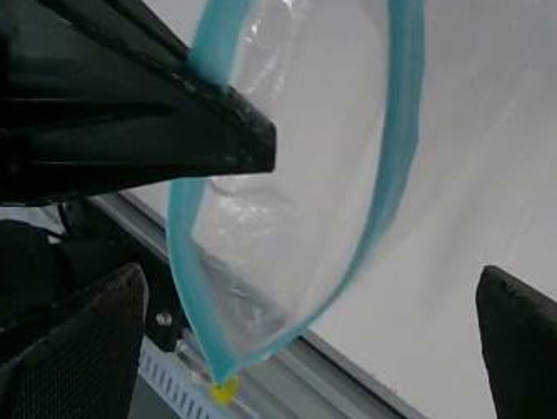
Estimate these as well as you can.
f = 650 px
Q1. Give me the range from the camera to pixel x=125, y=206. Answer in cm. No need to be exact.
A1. 61 cm

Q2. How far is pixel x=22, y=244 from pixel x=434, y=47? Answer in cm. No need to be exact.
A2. 35 cm

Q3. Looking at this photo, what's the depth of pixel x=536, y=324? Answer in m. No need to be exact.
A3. 0.11 m

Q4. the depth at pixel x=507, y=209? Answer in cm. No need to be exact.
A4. 35 cm

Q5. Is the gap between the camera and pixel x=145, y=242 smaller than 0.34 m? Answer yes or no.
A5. No

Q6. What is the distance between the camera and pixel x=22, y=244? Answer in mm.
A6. 524 mm

